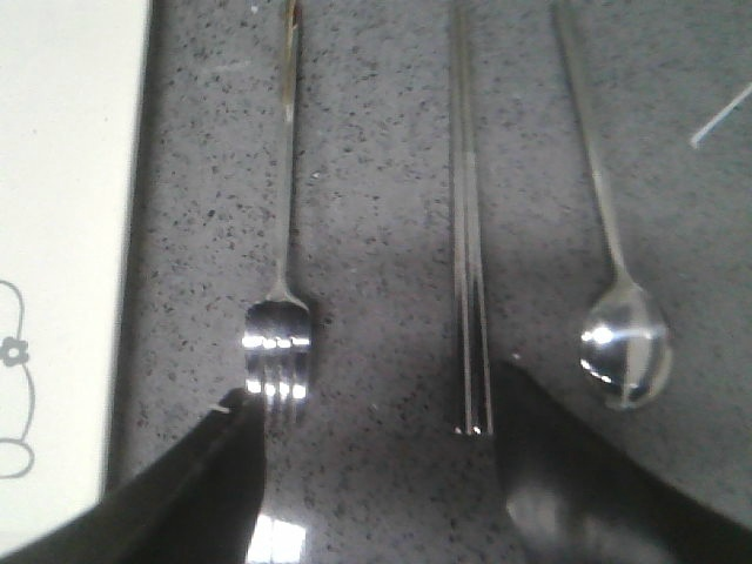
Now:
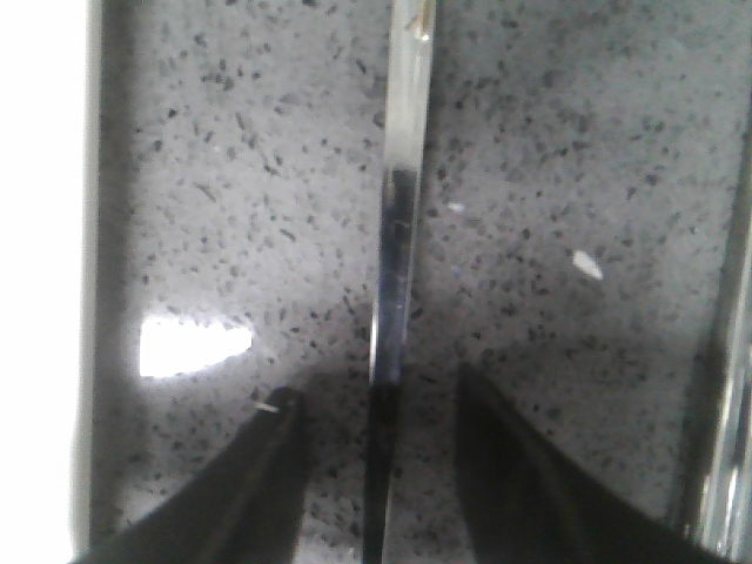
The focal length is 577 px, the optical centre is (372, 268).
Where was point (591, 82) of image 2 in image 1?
[379, 52]
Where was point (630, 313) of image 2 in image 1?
[411, 148]
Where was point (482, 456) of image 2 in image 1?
on the gripper
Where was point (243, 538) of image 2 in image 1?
on the gripper
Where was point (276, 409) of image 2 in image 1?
on the gripper
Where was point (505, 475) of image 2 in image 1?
on the gripper
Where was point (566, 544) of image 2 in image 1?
on the gripper
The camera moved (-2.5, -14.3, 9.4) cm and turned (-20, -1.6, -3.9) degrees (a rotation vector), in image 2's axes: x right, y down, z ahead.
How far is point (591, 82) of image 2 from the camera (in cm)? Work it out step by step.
Same point in image 1: (379, 52)
Lens distortion: small
Corrected for the turn = (379, 52) rotated by (20, 1.6, 3.9) degrees = (425, -224)
Shift in y = -224 - 82 = -306 px
Pixels from centre = -224 - 268 = -492 px
Depth = (focal length · move down - pixels from centre · move ahead) / shift = (577 · (-14.3) - (-492) · 9.4) / (-306) = (-8251.1 - (-4624.8)) / (-306) = -3626.3 / (-306) = 11.9 cm
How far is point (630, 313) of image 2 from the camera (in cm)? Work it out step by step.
Same point in image 1: (411, 148)
Lens distortion: small
Corrected for the turn = (411, 148) rotated by (20, 1.6, 3.9) degrees = (451, -85)
Shift in y = -85 - 313 = -398 px
Pixels from centre = -85 - 268 = -353 px
Depth = (focal length · move down - pixels from centre · move ahead) / shift = (577 · (-14.3) - (-353) · 9.4) / (-398) = (-8251.1 - (-3318.2)) / (-398) = -4932.9 / (-398) = 12.4 cm
